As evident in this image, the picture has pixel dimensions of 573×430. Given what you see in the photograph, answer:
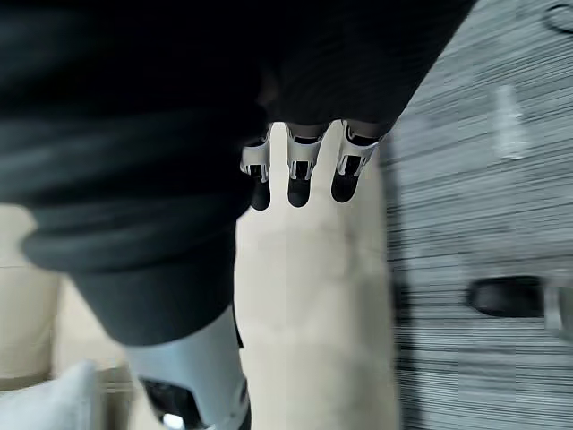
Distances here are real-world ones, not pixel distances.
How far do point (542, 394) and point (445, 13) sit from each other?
622mm

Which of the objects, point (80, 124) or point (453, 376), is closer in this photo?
point (80, 124)

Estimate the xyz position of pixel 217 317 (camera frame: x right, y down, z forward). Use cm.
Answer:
(-1.5, 2.3, 6.8)

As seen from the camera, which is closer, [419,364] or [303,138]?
[303,138]

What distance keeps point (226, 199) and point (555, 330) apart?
0.597 metres

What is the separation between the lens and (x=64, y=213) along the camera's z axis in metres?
0.049

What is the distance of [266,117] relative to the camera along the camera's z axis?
70 millimetres

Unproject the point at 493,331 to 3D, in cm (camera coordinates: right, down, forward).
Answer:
(37.4, 18.3, 46.6)

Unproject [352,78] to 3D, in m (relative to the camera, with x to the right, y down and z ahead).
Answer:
(0.019, -0.039, 0.071)

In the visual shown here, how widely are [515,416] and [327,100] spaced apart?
2.082 feet

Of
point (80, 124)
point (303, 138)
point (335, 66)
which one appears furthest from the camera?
point (303, 138)

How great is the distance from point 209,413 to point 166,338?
29 mm

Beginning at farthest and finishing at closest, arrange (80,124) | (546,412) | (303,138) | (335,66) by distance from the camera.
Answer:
1. (546,412)
2. (303,138)
3. (335,66)
4. (80,124)

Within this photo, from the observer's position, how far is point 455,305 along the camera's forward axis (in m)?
0.504

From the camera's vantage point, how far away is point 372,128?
11.1cm

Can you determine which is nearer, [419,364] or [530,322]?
[530,322]

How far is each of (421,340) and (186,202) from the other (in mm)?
604

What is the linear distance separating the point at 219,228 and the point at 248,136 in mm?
23

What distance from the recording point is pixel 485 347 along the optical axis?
47.2 centimetres

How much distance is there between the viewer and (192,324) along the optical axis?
0.207 feet

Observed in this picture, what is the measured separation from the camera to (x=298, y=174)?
160mm

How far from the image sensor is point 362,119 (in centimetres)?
9.2

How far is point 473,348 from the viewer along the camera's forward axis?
0.482 metres
